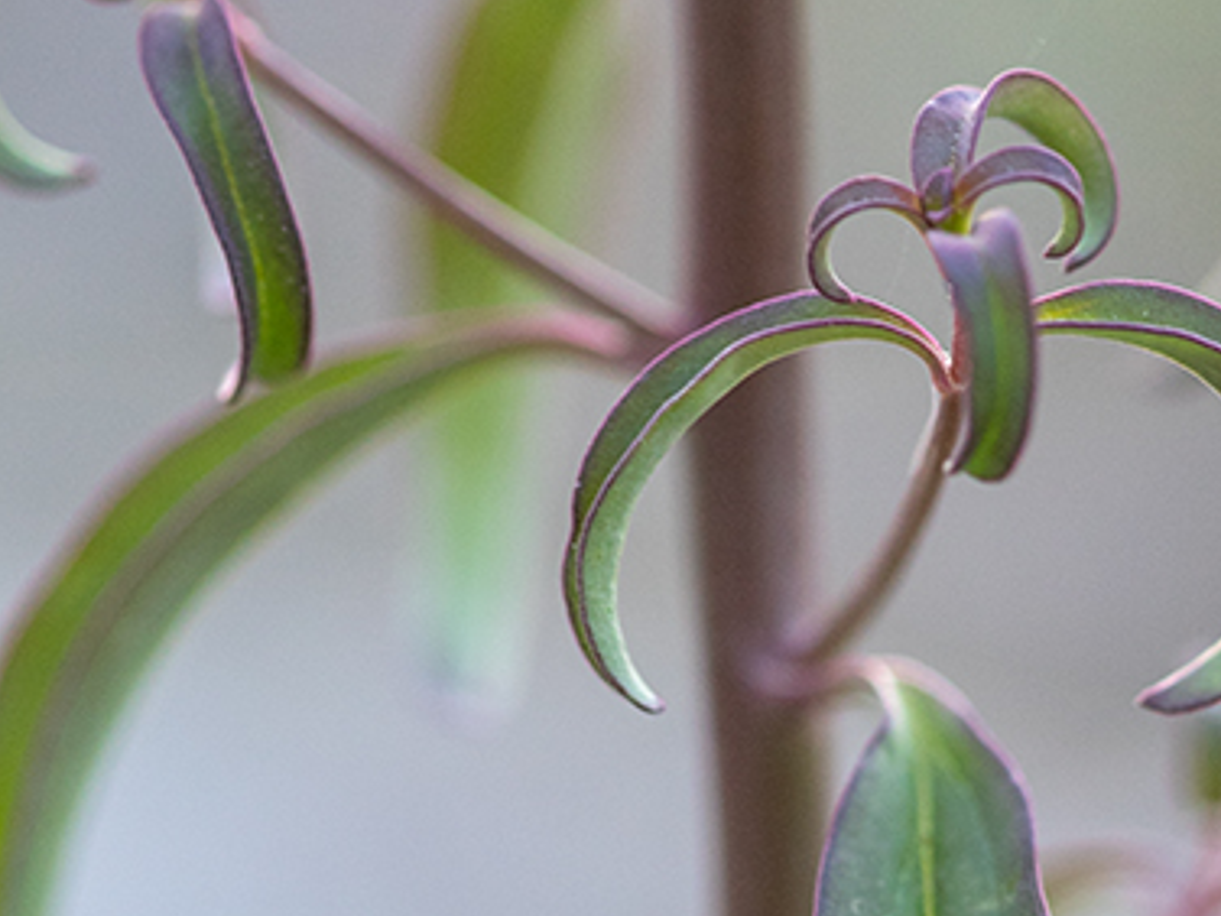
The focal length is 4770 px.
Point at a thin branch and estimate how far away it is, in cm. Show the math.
Position in the image: (469, 203)
Edge pixels: (238, 34), (673, 342)
Apparent size = √((673 − 238)² + (342 − 34)²) = 533 px
Physical size ≈ 2.2 cm
Distance from the camera = focal length × physical size ÷ apparent size = 4770 × 2.2 ÷ 533 = 19.7 cm
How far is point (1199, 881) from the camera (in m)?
0.237
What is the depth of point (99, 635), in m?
0.212
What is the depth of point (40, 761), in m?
0.214
